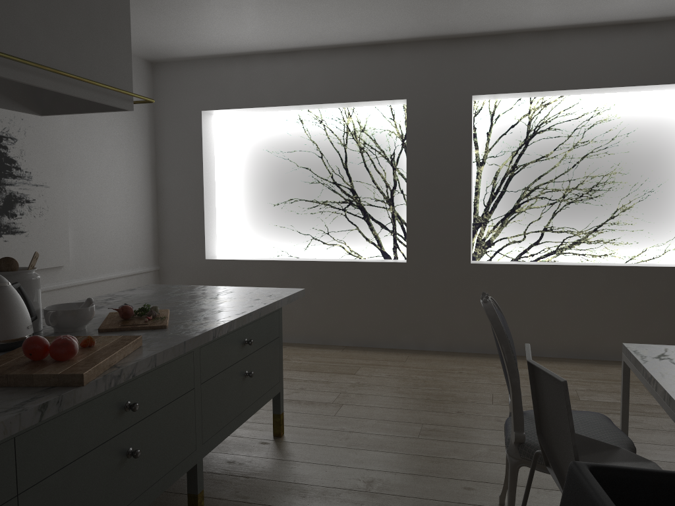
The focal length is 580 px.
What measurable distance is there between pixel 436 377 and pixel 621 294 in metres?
1.53

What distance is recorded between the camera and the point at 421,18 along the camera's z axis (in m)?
3.88

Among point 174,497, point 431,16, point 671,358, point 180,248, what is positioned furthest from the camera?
point 180,248

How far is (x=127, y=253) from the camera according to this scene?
472 centimetres

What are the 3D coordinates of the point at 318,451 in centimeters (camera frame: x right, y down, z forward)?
(-9, 92, 270)

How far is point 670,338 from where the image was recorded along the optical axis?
4.13m

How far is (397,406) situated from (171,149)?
305cm

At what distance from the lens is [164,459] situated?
1.85 metres

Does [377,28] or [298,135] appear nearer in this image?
[377,28]

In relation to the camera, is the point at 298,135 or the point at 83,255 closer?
the point at 83,255

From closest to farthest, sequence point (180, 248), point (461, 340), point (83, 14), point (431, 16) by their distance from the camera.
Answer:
point (83, 14) < point (431, 16) < point (461, 340) < point (180, 248)

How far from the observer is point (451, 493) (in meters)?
2.29

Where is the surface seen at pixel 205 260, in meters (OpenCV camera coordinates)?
(-1.13, 0.07, 5.04)

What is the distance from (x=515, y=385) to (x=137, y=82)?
4131 millimetres

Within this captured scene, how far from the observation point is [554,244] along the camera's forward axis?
4.67m

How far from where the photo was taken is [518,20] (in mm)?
3960

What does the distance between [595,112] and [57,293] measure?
4.16 m

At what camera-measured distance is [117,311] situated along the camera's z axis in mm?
2234

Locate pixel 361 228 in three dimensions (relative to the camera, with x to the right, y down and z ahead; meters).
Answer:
(0.21, -0.21, 5.07)

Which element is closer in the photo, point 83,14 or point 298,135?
point 83,14

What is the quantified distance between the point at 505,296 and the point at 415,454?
2.06 meters

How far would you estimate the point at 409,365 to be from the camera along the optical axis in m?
4.15

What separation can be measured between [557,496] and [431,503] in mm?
498
